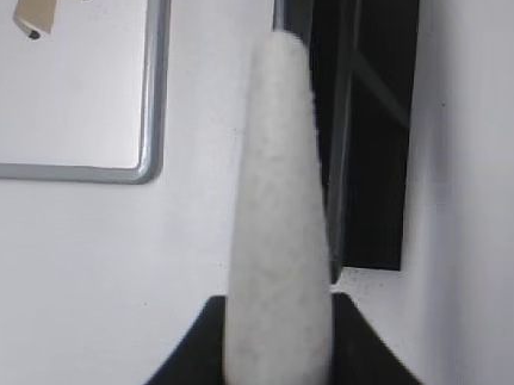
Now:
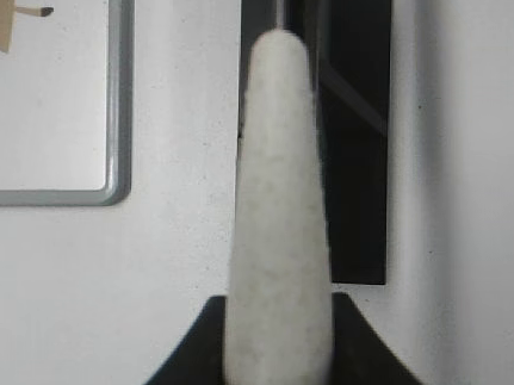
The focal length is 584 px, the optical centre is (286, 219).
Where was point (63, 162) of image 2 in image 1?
[99, 140]
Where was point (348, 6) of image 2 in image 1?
[378, 2]
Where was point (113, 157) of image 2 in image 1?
[147, 138]
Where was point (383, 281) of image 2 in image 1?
[398, 268]
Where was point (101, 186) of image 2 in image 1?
[134, 165]
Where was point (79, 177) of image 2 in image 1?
[112, 155]
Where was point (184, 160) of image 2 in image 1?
[213, 143]
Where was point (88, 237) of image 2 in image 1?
[119, 213]
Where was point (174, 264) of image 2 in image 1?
[199, 242]
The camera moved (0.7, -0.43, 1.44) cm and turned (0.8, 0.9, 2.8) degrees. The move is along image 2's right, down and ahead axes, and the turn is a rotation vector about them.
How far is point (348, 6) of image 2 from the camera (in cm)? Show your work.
In image 1: (378, 2)
Lens distortion: small
Without the rotation = (378, 2) rotated by (-0.8, -0.9, -2.8) degrees = (358, 8)
Disparity in x = 358 − 348 = 10 px
Pixels from centre = 358 − 286 = 72 px
Depth = (focal length × move right − pixels from centre × move ahead) ÷ disparity = (584 × 0.7 − 72 × 1.44) ÷ 10 = (408.8 − 103.68) ÷ 10 = 305.12 ÷ 10 = 30.5 cm
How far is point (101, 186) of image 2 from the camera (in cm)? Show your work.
In image 1: (134, 165)
Lens distortion: small
Without the rotation = (134, 165) rotated by (-0.8, -0.9, -2.8) degrees = (122, 181)
Disparity in x = 122 − 101 = 21 px
Pixels from centre = 122 − 286 = -164 px
Depth = (focal length × move right − pixels from centre × move ahead) ÷ disparity = (584 × 0.7 − (-164) × 1.44) ÷ 21 = (408.8 − (-236.16)) ÷ 21 = 644.96 ÷ 21 = 30.7 cm
